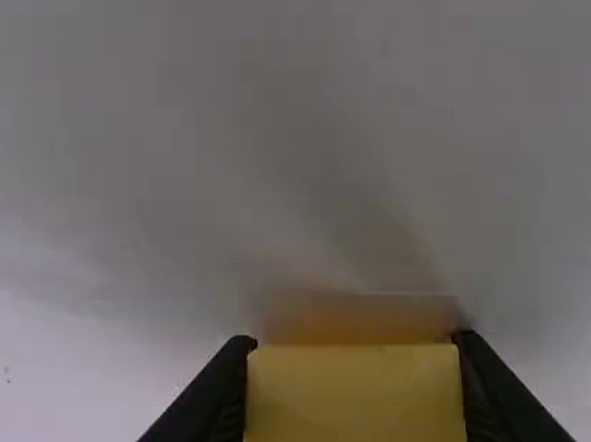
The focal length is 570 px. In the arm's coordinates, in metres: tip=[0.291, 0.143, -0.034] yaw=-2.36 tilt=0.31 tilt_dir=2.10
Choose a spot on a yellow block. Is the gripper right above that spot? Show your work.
Yellow block: at (356, 428)
Where the gripper would land: (364, 332)
Error right in the image ≈ 0.000 m
Error up in the image ≈ 0.008 m (measured parallel to the ground, though from here the point appears below the landing spot)
Image right, in the arm's axes = (cos(yaw), sin(yaw)) = (cos(-2.36), sin(-2.36)) = (-0.710, -0.704)
Image up, in the arm's axes = (-sin(yaw), cos(yaw)) = (0.704, -0.710)
Move = error right × image right + error up × image up = 0.000 × (-0.710, -0.704) + 0.008 × (0.704, -0.710) = (0.006, -0.006) m
Goal = tip + move = (0.291, 0.143) + (0.006, -0.006) = (0.297, 0.137) m
Distance to move = √(0.006² + (-0.006)²) = 0.008 m
Lined up (within 0.02 m)? 0.008 < 0.02, so yes
